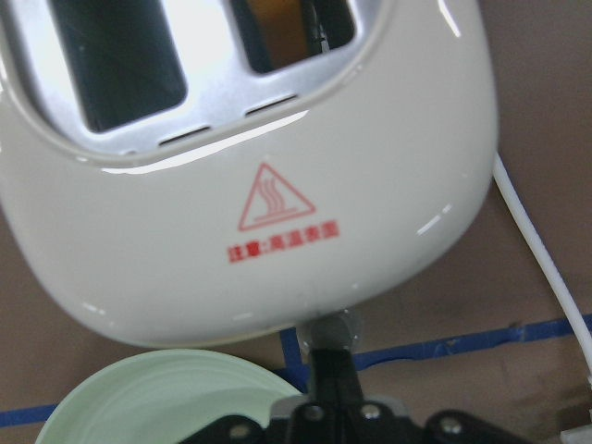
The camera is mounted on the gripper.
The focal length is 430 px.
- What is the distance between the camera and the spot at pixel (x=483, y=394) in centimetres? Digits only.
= 24.7
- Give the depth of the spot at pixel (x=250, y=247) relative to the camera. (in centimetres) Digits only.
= 9.8
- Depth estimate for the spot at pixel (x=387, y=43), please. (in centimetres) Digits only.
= 9.6
